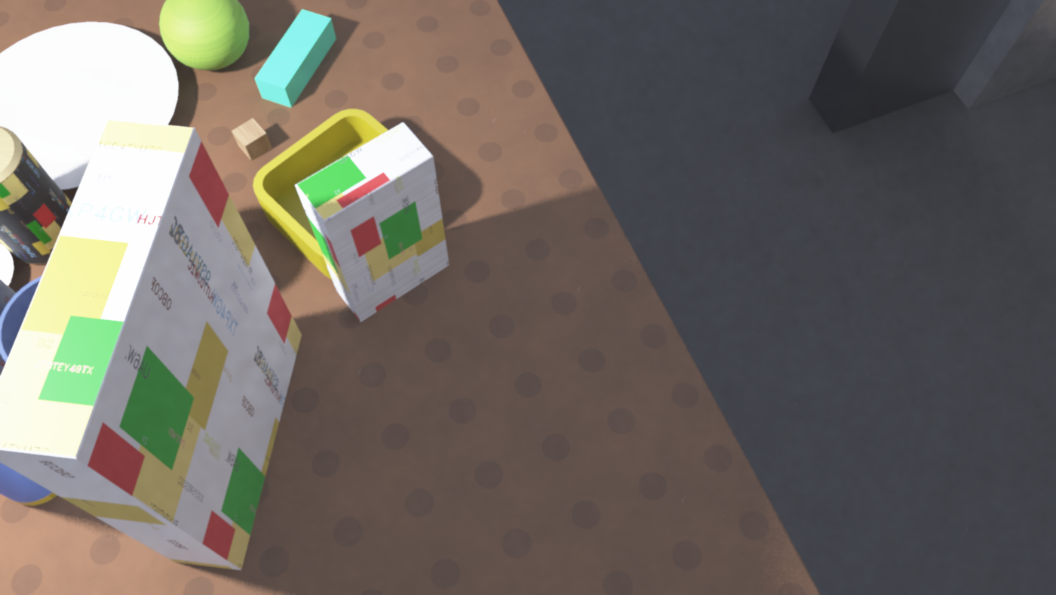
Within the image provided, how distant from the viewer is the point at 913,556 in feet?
4.892

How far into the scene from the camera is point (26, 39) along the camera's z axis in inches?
35.47

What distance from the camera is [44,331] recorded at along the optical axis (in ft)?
1.519

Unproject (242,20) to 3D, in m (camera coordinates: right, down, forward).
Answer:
(-0.277, -0.269, 0.877)

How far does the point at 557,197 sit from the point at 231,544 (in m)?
0.411

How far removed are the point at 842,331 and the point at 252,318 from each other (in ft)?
4.241

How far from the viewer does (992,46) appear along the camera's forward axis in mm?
1790

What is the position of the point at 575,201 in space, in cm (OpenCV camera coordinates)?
(4.4, -8.9, 84.2)

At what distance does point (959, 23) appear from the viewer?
5.584ft

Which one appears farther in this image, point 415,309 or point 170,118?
point 170,118

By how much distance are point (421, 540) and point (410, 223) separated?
0.247 m

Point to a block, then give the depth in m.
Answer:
[296,58], 0.882 m

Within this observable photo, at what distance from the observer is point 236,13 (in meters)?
0.869

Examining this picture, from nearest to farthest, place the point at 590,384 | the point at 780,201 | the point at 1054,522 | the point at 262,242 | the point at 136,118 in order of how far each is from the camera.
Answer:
the point at 590,384 < the point at 262,242 < the point at 136,118 < the point at 1054,522 < the point at 780,201

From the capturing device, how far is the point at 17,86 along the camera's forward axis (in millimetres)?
889

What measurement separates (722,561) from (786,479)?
0.911 meters

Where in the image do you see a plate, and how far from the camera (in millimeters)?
(81, 90), 893 millimeters

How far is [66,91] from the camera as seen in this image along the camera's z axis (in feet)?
2.928

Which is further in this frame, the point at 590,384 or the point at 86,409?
the point at 590,384
